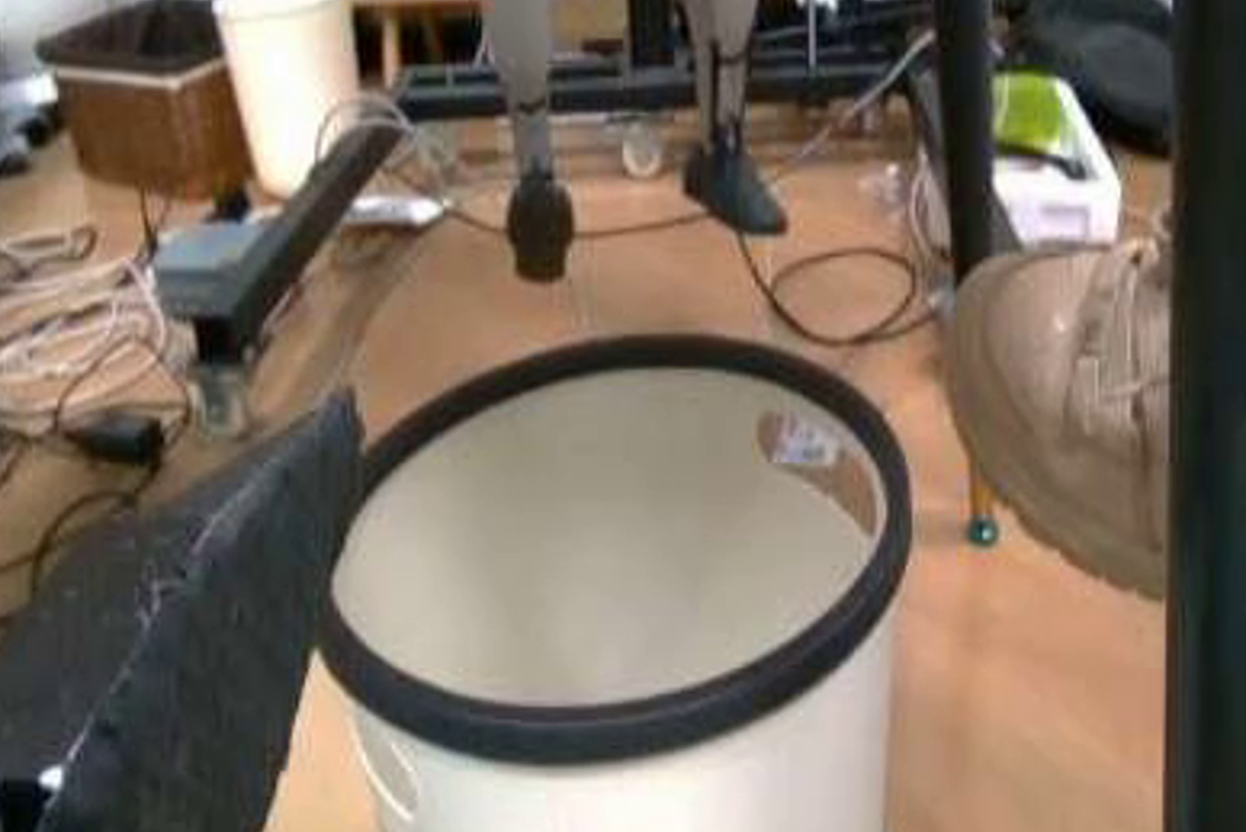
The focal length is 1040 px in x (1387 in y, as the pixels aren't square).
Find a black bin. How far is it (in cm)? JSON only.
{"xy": [621, 714], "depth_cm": 31.3}
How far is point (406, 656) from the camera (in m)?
0.442
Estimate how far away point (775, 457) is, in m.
0.490
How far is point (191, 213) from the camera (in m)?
1.967
